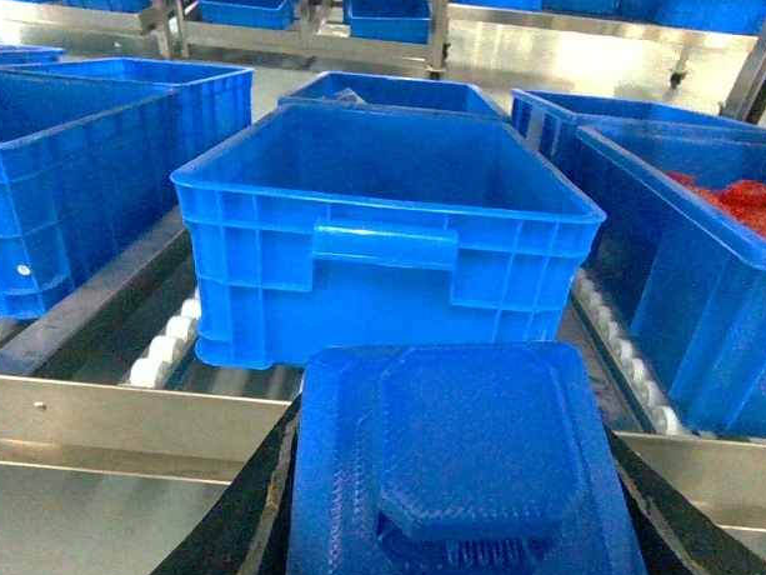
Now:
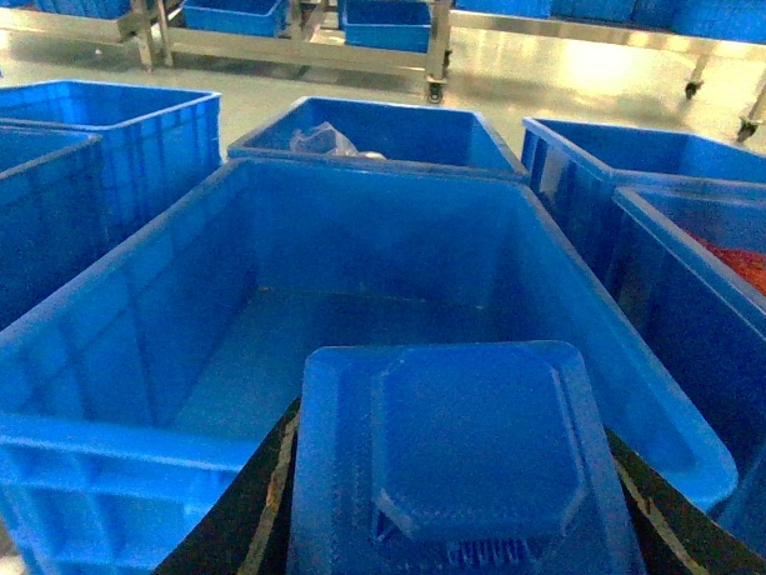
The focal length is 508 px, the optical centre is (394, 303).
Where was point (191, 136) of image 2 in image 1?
[233, 102]
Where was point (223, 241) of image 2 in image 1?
[281, 160]
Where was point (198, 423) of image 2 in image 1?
hidden
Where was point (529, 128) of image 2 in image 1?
[516, 96]
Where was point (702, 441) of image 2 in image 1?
[593, 209]
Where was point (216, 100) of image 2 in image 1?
[250, 74]
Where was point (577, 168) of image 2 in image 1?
[551, 118]
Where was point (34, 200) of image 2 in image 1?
[142, 129]
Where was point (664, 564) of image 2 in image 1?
on the gripper
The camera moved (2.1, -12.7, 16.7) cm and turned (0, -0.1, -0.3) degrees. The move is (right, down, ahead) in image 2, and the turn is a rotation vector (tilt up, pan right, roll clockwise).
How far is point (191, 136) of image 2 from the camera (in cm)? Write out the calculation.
Match in image 1: (233, 102)
Lens distortion: small
Corrected for the turn = (233, 102) rotated by (0, 0.1, 0.3) degrees = (235, 101)
Parallax in x = 235 − 191 = 44 px
Pixels from centre = 235 − 394 = -159 px
Depth = (focal length × move right − pixels from centre × move ahead) / parallax = (508 × 2.1 − (-159) × 16.7) / 44 = (1066.8 − (-2655.3)) / 44 = 3722.1 / 44 = 84.6 cm
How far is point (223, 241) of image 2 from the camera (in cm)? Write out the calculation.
Match in image 1: (281, 160)
Lens distortion: small
Corrected for the turn = (281, 160) rotated by (0, 0.1, 0.3) degrees = (283, 159)
Parallax in y = 159 − 241 = -82 px
Pixels from centre = 159 − 303 = -144 px
Depth = (focal length × move down − pixels from centre × move ahead) / parallax = (508 × (-12.7) − (-144) × 16.7) / (-82) = (-6451.6 − (-2404.8)) / (-82) = -4046.8 / (-82) = 49.4 cm
